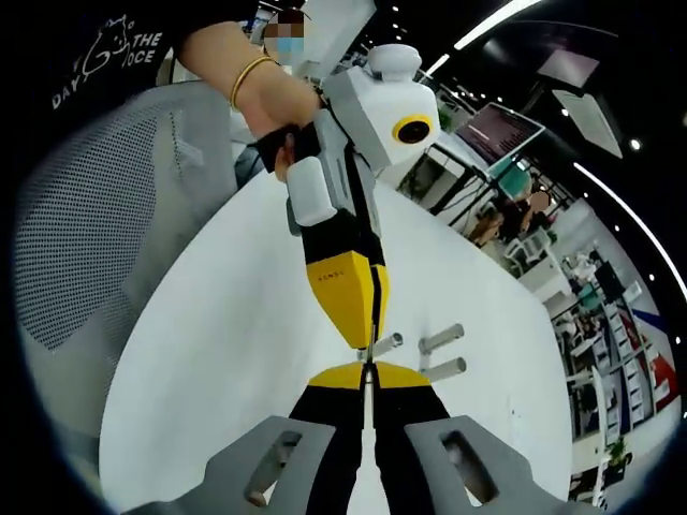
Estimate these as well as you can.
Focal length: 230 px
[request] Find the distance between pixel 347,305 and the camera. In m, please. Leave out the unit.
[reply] 0.108
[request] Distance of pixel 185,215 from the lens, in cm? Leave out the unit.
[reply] 22.2
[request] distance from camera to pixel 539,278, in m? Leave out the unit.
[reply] 2.585
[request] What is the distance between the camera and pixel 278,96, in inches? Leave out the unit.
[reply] 4.8
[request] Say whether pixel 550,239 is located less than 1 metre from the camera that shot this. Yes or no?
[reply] no
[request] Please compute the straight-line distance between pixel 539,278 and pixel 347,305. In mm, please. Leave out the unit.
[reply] 3671
